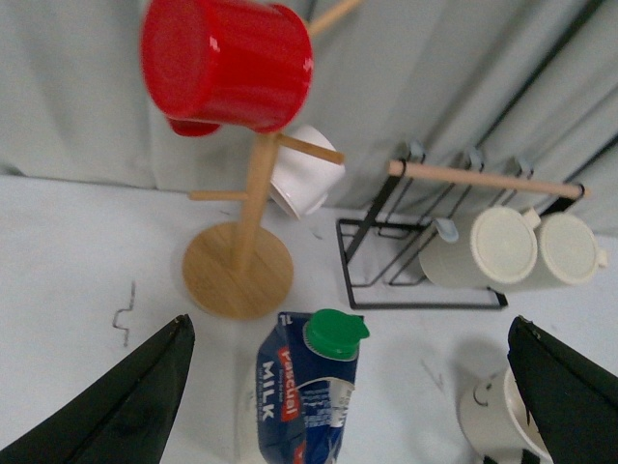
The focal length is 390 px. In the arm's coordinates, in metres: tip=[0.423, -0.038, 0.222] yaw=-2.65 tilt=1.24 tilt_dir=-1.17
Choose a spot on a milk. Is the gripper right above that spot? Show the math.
Milk: pixel (307, 396)
Going straight down, the gripper lands: below the image
Error right in the image ≈ 0.020 m
Error up in the image ≈ 0.016 m
Image right, in the arm's axes = (cos(yaw), sin(yaw)) = (cos(-2.65), sin(-2.65)) = (-0.882, -0.472)
Image up, in the arm's axes = (-sin(yaw), cos(yaw)) = (0.472, -0.882)
Move = error right × image right + error up × image up = 0.020 × (-0.882, -0.472) + 0.016 × (0.472, -0.882) = (-0.010, -0.024) m
Goal = tip + move = (0.423, -0.038) + (-0.010, -0.024) = (0.413, -0.062) m
Distance to move = √((-0.010)² + (-0.024)²) = 0.026 m
Lined up (within 0.02 m)? 0.026 ≥ 0.02, so no
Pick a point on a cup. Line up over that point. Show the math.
Cup: pixel (489, 410)
Going straight down, the gripper lands: below the image
Error right in the image ≈ 0.240 m
Error up in the image ≈ 0.065 m
Image right, in the arm's axes = (cos(yaw), sin(yaw)) = (cos(-2.65), sin(-2.65)) = (-0.882, -0.472)
Image up, in the arm's axes = (-sin(yaw), cos(yaw)) = (0.472, -0.882)
Move = error right × image right + error up × image up = 0.240 × (-0.882, -0.472) + 0.065 × (0.472, -0.882) = (-0.181, -0.171) m
Goal = tip + move = (0.423, -0.038) + (-0.181, -0.171) = (0.242, -0.209) m
Distance to move = √((-0.181)² + (-0.171)²) = 0.249 m
Lined up before the move (within 0.02 m)? 0.249 ≥ 0.02, so no
